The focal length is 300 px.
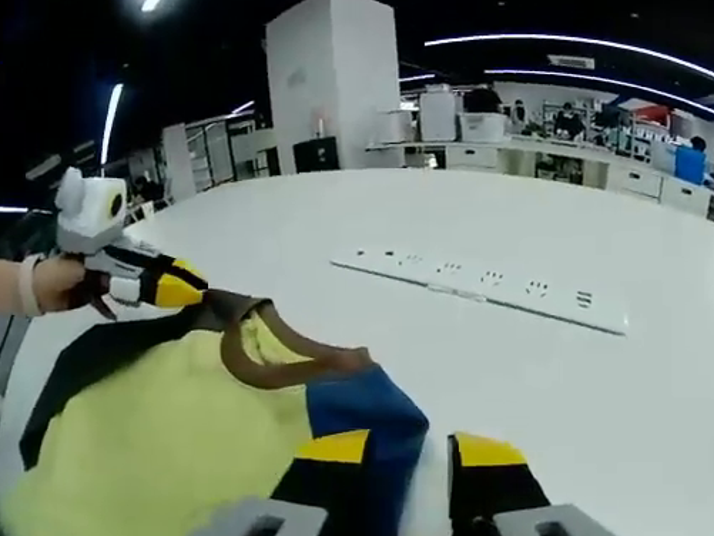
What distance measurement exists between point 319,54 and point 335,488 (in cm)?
307.3

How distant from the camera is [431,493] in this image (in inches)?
3.96

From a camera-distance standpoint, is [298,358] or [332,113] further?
[332,113]

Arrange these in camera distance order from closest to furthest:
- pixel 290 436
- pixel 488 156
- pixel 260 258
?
pixel 290 436 < pixel 260 258 < pixel 488 156

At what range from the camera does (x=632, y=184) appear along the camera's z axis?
4.010 feet

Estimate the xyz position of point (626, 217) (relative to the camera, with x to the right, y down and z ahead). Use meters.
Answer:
(0.428, -0.096, 0.339)

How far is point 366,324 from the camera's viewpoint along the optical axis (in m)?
0.222

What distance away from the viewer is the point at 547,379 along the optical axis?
140mm

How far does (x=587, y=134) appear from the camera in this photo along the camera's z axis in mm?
3786

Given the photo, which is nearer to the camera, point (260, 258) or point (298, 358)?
point (298, 358)

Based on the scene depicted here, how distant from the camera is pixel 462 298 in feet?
0.751

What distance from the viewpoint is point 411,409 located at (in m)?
0.128

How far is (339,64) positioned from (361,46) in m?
0.406

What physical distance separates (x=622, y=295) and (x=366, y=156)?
2.777 metres

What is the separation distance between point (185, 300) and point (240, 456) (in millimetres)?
163

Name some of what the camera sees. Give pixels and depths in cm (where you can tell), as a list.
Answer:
- power strip (483, 291): 23.2 cm
- shirt (163, 448)

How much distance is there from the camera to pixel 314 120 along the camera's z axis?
8.608 ft

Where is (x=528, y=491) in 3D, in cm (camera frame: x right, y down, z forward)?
(4.4, 6.1, 5.5)
